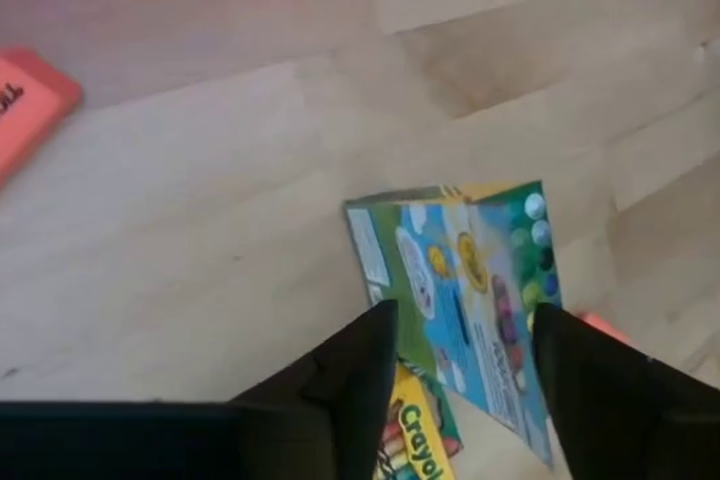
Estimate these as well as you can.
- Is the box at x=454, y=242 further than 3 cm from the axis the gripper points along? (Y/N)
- N
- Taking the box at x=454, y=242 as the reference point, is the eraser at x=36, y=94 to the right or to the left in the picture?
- Left
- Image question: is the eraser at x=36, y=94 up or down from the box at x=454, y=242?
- Up
